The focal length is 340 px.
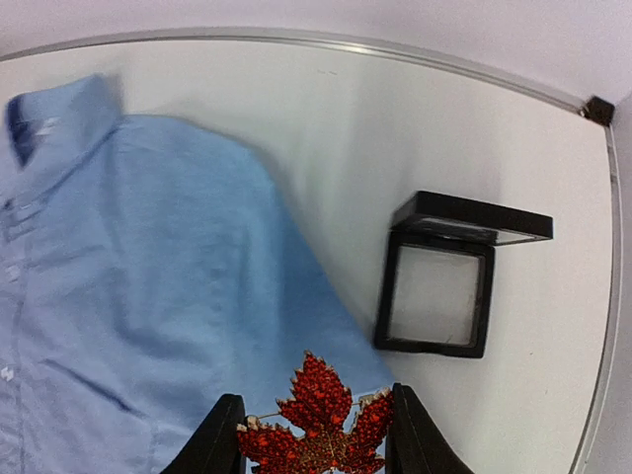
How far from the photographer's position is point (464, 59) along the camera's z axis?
249mm

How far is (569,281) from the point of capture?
193mm

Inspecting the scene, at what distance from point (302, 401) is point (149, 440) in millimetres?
167

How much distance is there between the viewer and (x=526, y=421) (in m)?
0.178

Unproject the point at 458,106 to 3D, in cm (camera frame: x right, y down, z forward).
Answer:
(11.1, -9.8, 22.2)

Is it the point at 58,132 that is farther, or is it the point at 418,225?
the point at 58,132

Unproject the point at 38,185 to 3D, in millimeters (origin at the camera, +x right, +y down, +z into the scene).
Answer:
(-218, -42, 211)

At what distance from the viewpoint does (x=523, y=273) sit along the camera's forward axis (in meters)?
0.197

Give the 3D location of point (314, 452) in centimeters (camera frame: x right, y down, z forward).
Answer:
(0.2, 6.0, 8.1)

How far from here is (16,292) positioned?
0.209 m

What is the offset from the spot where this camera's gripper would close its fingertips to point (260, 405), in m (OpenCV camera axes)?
(-0.029, 0.049, 0.093)

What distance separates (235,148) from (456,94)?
168 mm

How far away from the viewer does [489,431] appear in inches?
7.04

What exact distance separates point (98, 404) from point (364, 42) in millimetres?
351

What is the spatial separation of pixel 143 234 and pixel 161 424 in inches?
5.03

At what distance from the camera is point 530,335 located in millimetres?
189

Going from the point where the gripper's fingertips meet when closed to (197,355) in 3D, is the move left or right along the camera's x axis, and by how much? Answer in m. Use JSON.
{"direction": "left", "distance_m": 0.068}

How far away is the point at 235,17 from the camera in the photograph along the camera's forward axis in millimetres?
255

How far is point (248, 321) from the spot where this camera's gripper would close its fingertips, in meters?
0.110

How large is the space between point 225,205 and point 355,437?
163mm

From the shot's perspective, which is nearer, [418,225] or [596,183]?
[418,225]

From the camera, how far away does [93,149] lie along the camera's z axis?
0.220 m

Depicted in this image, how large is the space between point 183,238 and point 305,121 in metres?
0.114

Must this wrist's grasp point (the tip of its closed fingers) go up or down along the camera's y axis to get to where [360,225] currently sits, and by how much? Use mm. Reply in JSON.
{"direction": "up", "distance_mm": 60}
